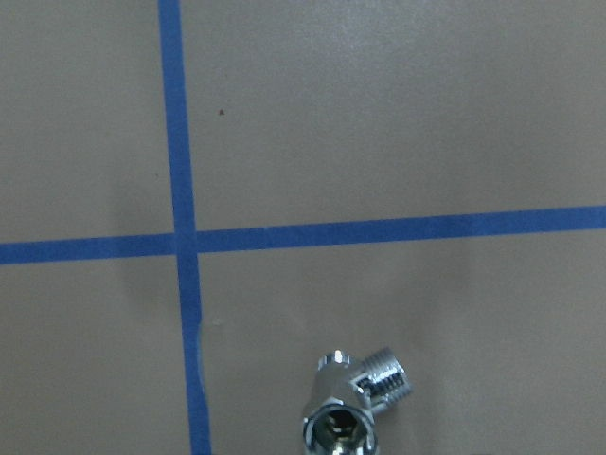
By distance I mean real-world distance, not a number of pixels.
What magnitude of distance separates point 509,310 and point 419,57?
11.6cm

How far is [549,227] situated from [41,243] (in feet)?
0.748

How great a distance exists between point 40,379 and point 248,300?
0.107 m

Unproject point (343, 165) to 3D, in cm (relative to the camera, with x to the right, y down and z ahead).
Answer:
(1.8, -2.6, 19.1)

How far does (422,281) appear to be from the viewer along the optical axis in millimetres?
192

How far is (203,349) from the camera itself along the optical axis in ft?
0.657

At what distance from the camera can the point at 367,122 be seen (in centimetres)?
19.0

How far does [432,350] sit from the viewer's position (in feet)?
0.637

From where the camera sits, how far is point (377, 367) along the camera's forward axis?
175 mm

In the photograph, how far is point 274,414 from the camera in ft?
0.656

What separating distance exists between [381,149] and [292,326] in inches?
3.47

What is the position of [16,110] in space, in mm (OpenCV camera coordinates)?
(-131, -53, 199)

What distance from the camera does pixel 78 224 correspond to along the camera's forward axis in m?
0.200

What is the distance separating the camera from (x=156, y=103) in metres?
0.195

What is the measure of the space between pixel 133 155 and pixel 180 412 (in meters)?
0.120

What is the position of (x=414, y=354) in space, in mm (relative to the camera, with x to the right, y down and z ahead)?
(49, 57, 195)

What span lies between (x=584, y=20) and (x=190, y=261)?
19.8cm

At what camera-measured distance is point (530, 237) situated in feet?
0.618
